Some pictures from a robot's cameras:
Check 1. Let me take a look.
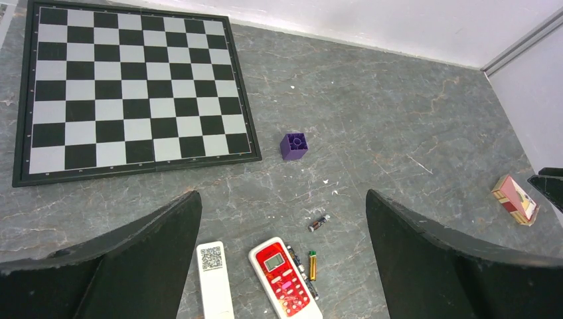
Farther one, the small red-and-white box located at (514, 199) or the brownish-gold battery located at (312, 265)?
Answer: small red-and-white box
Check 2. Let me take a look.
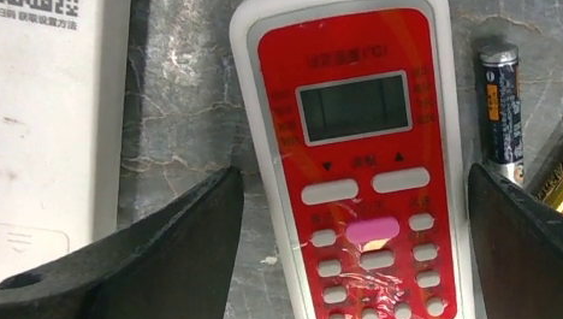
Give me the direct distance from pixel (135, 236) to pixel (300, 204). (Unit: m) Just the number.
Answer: 0.049
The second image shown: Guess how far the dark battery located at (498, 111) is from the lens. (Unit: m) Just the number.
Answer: 0.134
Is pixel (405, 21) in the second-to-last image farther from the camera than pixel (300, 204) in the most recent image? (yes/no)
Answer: Yes.
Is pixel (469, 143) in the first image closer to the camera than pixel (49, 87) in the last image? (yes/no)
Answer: No.
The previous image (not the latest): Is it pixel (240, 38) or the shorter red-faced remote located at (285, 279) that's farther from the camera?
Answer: pixel (240, 38)
